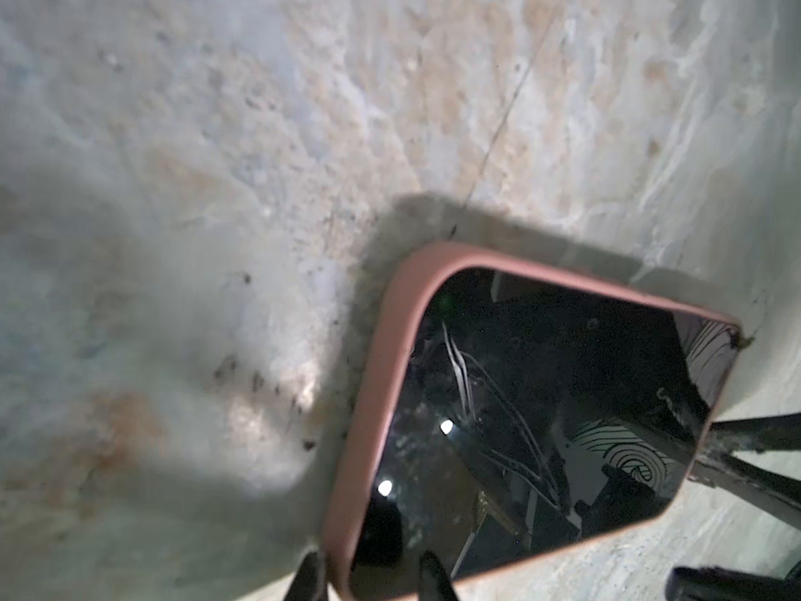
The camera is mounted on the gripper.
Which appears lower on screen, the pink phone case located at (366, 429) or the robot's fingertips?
The robot's fingertips.
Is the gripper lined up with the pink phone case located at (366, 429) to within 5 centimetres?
Yep.
